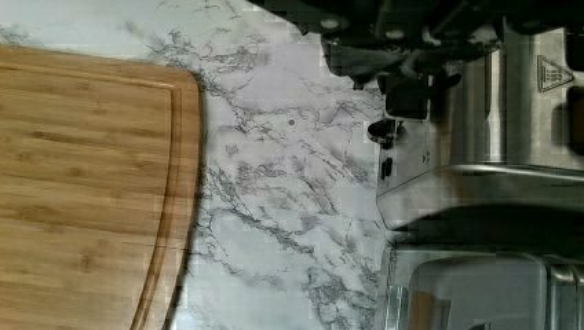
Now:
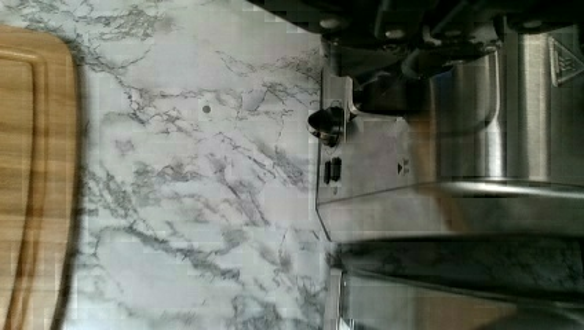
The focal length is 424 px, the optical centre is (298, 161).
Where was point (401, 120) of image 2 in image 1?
[426, 121]
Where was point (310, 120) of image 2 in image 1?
[369, 128]
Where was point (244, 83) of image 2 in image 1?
[321, 101]
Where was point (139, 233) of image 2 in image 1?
[240, 213]
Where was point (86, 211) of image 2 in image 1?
[204, 195]
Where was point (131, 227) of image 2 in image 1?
[234, 209]
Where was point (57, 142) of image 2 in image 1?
[186, 145]
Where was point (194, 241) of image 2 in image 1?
[279, 222]
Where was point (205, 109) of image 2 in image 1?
[291, 122]
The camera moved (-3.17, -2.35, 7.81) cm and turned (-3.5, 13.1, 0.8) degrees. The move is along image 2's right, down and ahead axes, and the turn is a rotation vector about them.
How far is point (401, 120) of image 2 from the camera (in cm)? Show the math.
Same point in image 1: (426, 121)
Lens distortion: small
With the camera's turn undone = (426, 121) rotated by (3.5, -13.1, -0.8) degrees = (325, 96)
Parallax in x = 325 - 401 = -76 px
Pixels from centre = 325 - 298 = 27 px
Depth = (focal length × move right - pixels from centre × move ahead) / parallax = (424 × (-3.17) - 27 × 7.81) / (-76) = (-1344.08 - 210.87) / (-76) = -1554.95 / (-76) = 20.5 cm
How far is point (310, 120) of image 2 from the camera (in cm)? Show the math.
Same point in image 1: (369, 128)
Lens distortion: small
With the camera's turn undone = (369, 128) rotated by (3.5, -13.1, -0.8) degrees = (271, 102)
Parallax in x = 271 - 310 = -39 px
Pixels from centre = 271 - 298 = -27 px
Depth = (focal length × move right - pixels from centre × move ahead) / parallax = (424 × (-3.17) - (-27) × 7.81) / (-39) = (-1344.08 - (-210.87)) / (-39) = -1133.21 / (-39) = 29.1 cm
